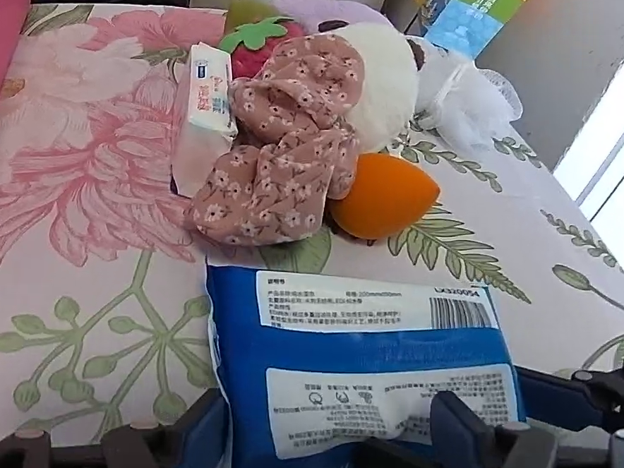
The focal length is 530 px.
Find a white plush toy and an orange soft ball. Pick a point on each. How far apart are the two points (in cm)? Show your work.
White plush toy: at (385, 77), depth ≈ 24.5 cm
Orange soft ball: at (385, 195), depth ≈ 23.1 cm
Offset across the image ≈ 6.2 cm
Depth offset = 24.5 - 23.1 = 1.4 cm
Distance = √(offset across the image² + depth offset²) = √(6.2² + 1.4²) = 6.4 cm
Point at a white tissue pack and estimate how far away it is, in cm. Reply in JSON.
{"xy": [201, 119], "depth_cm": 21.1}
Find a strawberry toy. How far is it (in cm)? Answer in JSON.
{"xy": [262, 37], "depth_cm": 28.6}
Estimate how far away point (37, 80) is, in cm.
26.3
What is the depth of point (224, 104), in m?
0.222
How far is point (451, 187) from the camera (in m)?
0.306
